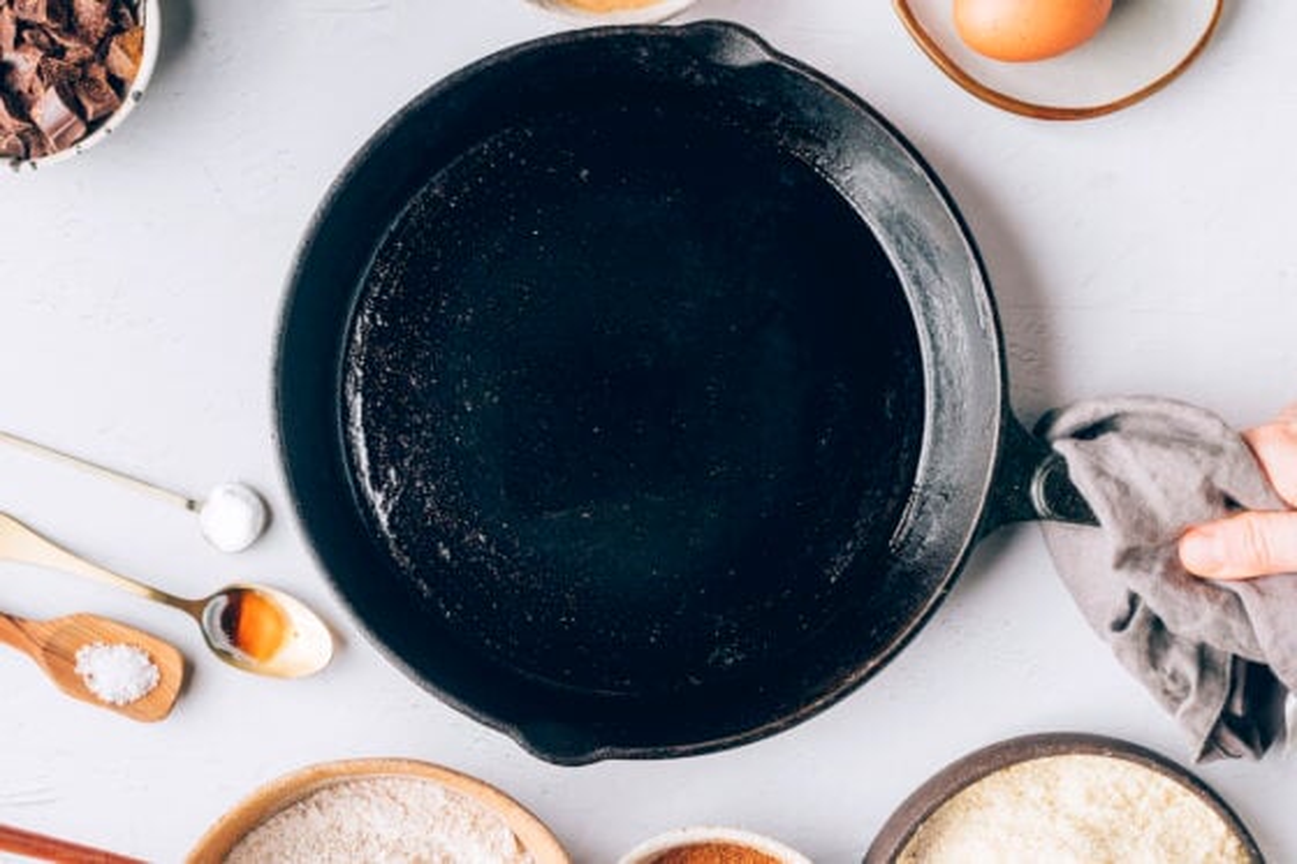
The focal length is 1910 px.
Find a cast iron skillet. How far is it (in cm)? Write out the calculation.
Location: (645, 392)
Edge pixels: (304, 246), (1082, 517)
Size in pixels = sqrt((1082 - 304)^2 + (517 - 246)^2) = 824 px
Real size: about 30.1 cm
Depth = focal length * real size / size in pixels = 1910 * 30.1 / 824 = 69.8 cm
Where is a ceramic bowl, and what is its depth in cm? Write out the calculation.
Location: (1036, 751)
Edge pixels: (883, 825), (1198, 779)
Size in pixels = sqrt((1198 - 883)^2 + (825 - 779)^2) = 318 px
Real size: about 11.5 cm
Depth = focal length * real size / size in pixels = 1910 * 11.5 / 318 = 69.1 cm
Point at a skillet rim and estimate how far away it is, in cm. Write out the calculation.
Location: (980, 299)
Edge pixels: (313, 557), (980, 258)
Size in pixels = sqrt((980 - 313)^2 + (557 - 258)^2) = 731 px
Real size: about 25.5 cm
Depth = focal length * real size / size in pixels = 1910 * 25.5 / 731 = 66.6 cm
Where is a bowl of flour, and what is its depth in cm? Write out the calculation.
Location: (1064, 809)
Edge pixels: (902, 809), (1244, 828)
Size in pixels = sqrt((1244 - 902)^2 + (828 - 809)^2) = 343 px
Real size: about 12.8 cm
Depth = focal length * real size / size in pixels = 1910 * 12.8 / 343 = 71.3 cm
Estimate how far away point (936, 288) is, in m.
0.700
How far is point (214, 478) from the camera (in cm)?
70.8
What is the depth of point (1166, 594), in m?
0.673
